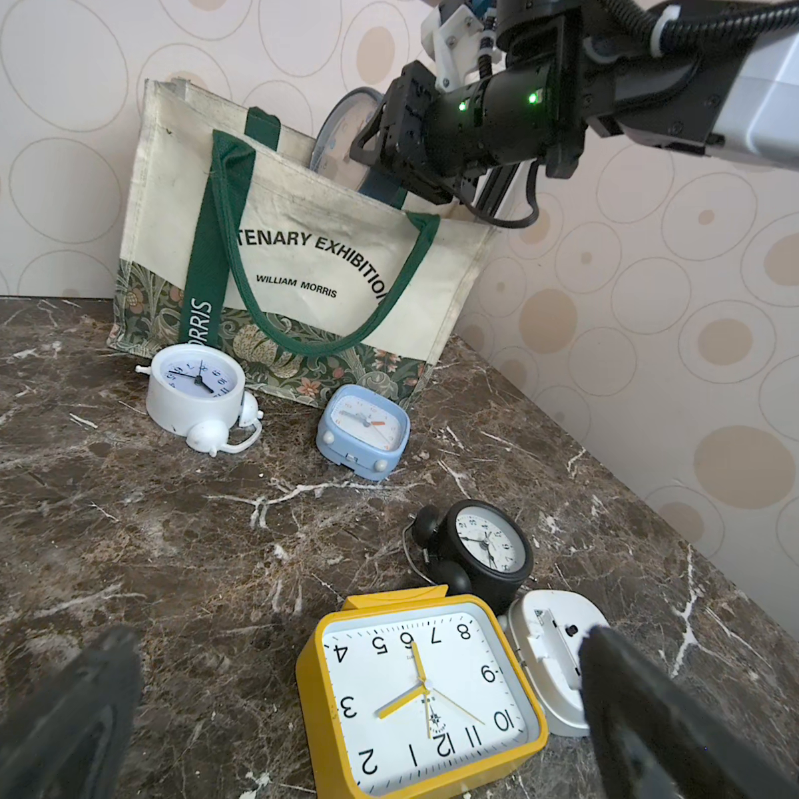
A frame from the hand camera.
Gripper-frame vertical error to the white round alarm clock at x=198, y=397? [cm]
You'd move 9.1 centimeters down.
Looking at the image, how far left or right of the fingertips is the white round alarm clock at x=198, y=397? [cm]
Looks like 14.3 centimeters to the left.
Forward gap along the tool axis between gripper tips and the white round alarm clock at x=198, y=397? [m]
I'd say 0.295 meters.
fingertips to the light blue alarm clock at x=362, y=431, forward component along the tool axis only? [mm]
339 millimeters from the fingertips.
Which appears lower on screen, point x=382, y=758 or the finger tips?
Point x=382, y=758 is lower in the picture.
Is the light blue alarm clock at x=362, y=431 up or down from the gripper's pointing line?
The gripper should go down.
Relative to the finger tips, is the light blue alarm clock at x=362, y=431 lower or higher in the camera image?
In the camera image, the light blue alarm clock at x=362, y=431 appears higher than the finger tips.
